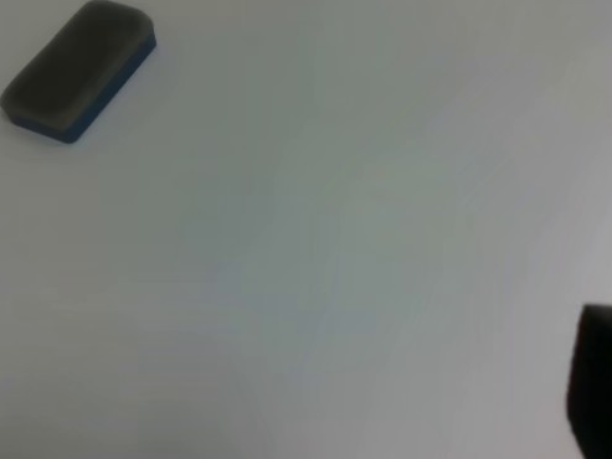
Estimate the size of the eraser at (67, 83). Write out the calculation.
Actual span ~ 11.1 cm
Endpoints: (29, 129), (131, 7)
Span in pixels = sqrt((131 - 29)**2 + (129 - 7)**2) = 159 px
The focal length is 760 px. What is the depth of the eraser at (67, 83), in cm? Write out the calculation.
Depth = focal length * actual span / span in pixels = 760 * 11.1 / 159 = 53.1 cm
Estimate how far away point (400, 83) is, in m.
0.499
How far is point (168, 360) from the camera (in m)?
0.396
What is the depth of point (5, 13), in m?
0.555
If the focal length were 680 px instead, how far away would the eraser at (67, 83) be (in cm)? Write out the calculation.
Depth = focal length * actual span / span in pixels = 680 * 11.1 / 159 = 47.5 cm
